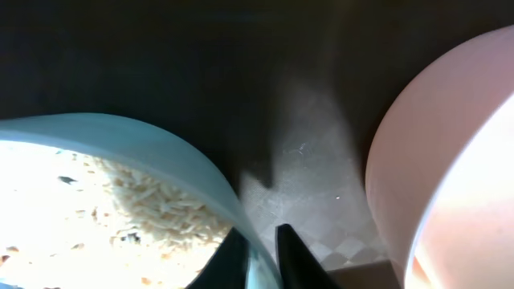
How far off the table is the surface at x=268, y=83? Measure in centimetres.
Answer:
around 0.0 centimetres
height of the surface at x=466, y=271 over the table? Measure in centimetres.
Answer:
around 2.2 centimetres
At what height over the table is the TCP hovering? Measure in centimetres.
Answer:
around 1.7 centimetres
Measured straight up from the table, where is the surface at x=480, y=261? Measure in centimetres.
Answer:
around 1.9 centimetres
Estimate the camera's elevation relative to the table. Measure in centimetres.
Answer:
around 8.8 centimetres
